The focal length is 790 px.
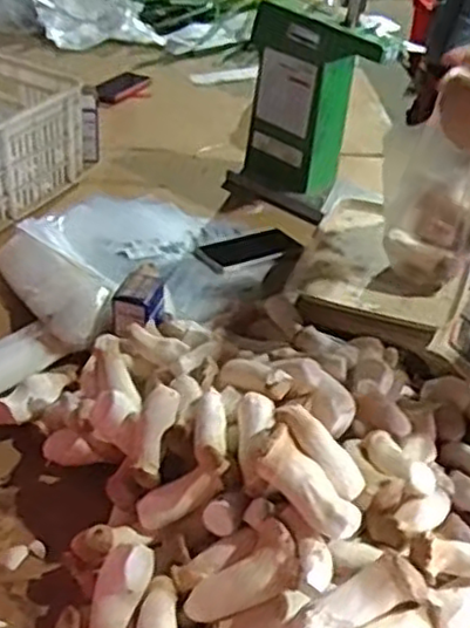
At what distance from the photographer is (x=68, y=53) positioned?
189.6 cm

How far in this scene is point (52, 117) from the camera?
48.58 inches

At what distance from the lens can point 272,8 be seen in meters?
1.245

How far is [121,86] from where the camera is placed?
169.3 cm

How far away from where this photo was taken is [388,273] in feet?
3.473

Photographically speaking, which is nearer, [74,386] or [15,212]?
[74,386]

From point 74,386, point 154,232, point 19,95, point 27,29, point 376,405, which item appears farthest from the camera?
point 27,29

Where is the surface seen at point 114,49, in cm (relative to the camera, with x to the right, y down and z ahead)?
(-28.9, -62.2, 192.7)

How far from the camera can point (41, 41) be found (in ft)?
6.276

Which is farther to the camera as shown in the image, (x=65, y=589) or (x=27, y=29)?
(x=27, y=29)

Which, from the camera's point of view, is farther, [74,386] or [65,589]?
[74,386]

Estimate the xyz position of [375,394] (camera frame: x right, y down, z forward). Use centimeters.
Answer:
(14.4, 8.4, 82.0)

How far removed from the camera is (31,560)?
29.31 inches

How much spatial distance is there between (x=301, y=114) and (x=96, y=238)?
1.247ft

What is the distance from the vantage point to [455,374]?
0.962 m

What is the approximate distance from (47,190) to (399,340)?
627 mm

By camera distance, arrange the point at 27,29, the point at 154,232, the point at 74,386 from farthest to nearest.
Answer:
the point at 27,29 → the point at 154,232 → the point at 74,386

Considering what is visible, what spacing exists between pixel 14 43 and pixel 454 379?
141.9cm

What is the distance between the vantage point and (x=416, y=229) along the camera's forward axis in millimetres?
1051

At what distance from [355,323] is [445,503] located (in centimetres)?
33.8

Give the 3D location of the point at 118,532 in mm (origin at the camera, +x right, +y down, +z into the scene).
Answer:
(-106, 199, 699)

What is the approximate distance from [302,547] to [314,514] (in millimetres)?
32

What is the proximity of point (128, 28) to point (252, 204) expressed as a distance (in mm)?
832
